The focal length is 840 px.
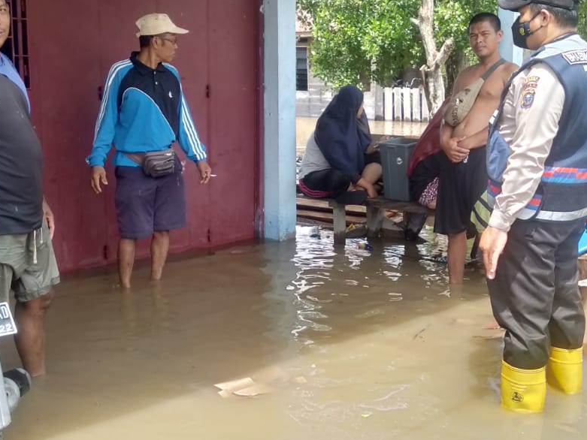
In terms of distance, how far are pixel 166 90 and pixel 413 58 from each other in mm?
10417

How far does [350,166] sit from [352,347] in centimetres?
320

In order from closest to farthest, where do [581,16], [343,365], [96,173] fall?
[343,365] < [96,173] < [581,16]

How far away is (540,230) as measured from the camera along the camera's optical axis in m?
3.63

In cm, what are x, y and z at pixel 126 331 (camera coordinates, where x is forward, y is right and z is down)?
(508, -100, 67)

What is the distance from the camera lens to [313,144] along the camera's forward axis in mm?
7889

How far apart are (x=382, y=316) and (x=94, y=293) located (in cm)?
202

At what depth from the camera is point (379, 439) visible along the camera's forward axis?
11.8ft

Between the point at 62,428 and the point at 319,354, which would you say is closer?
the point at 62,428

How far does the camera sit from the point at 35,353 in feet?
13.8

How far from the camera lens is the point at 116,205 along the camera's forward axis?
5.92 m

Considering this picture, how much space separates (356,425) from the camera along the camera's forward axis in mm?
3733

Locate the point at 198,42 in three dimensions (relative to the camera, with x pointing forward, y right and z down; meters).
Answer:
(7.11, -0.80, -1.51)

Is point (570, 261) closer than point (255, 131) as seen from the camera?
Yes

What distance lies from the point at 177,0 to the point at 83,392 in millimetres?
3821

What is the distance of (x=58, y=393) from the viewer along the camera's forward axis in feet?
13.4

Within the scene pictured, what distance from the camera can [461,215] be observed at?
600 centimetres

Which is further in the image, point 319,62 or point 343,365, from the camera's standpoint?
point 319,62

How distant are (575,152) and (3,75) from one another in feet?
8.09

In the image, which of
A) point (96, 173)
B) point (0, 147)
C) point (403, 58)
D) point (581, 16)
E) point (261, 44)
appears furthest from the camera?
point (403, 58)

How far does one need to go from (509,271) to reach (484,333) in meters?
1.37

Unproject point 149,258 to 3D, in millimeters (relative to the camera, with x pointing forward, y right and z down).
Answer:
(6889, -1180, 316)

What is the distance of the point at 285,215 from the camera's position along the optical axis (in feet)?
25.4
